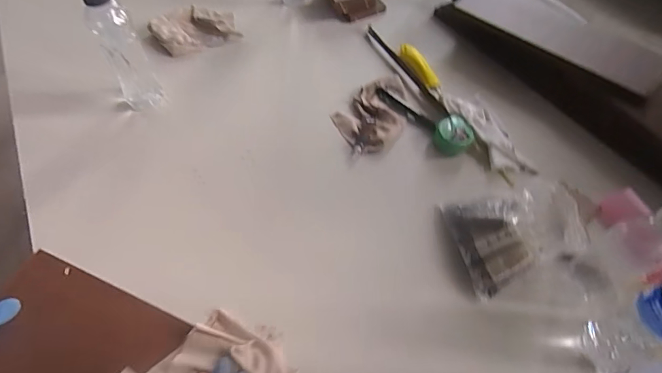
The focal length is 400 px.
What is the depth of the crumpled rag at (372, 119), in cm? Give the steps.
Edge pixels: (338, 131), (402, 83)
True size ≈ 15.2 cm
Apparent size = √((402 - 338)² + (131 - 83)²) = 80 px
Distance from the camera = focal length × true size / apparent size = 400 × 15.2 / 80 = 76.0 cm
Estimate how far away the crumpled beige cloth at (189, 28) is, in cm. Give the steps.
Edge pixels: (153, 37), (233, 15)
True size ≈ 18.4 cm
Apparent size = √((233 - 153)² + (37 - 15)²) = 83 px
Distance from the camera = focal length × true size / apparent size = 400 × 18.4 / 83 = 88.7 cm
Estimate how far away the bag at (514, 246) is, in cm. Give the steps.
Edge pixels: (459, 253), (577, 202)
True size ≈ 18.9 cm
Apparent size = √((577 - 459)² + (253 - 202)²) = 129 px
Distance from the camera = focal length × true size / apparent size = 400 × 18.9 / 129 = 58.6 cm
